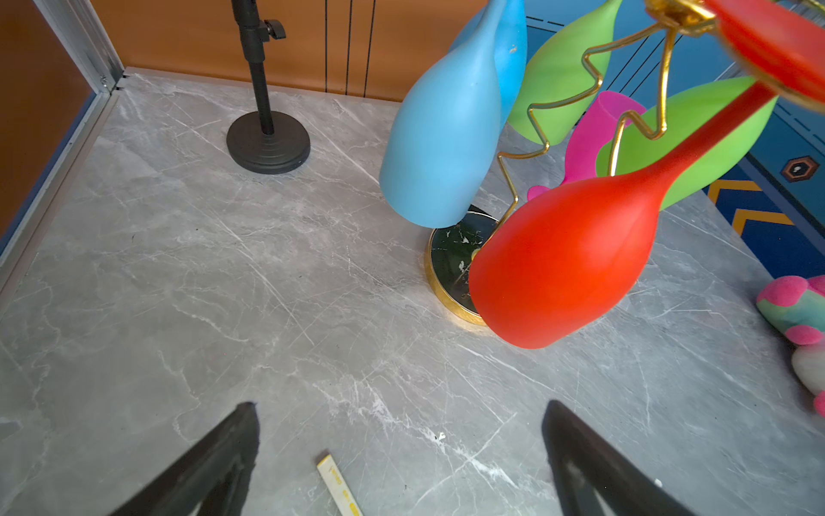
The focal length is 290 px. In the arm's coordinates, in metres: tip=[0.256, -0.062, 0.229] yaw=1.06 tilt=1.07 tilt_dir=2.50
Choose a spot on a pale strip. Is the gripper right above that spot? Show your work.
Pale strip: at (340, 487)
Where the gripper would land: (351, 443)
Offset right in the picture ~ -0.008 m
Offset up in the picture ~ -0.031 m
Picture right, in the arm's axes = (cos(yaw), sin(yaw)) = (cos(1.06), sin(1.06)) = (0.489, 0.872)
Picture up, in the arm's axes = (-sin(yaw), cos(yaw)) = (-0.872, 0.489)
Move = offset right * picture right + offset up * picture up = -0.008 * (0.489, 0.872) + (-0.031) * (-0.872, 0.489) = (0.023, -0.022) m
Target = tip + move = (0.256, -0.062) + (0.023, -0.022) = (0.279, -0.084) m
Length of the move = sqrt(0.023**2 + (-0.022)**2) = 0.032 m
Lined up (within 0.02 m)? 0.032 >= 0.02, so no
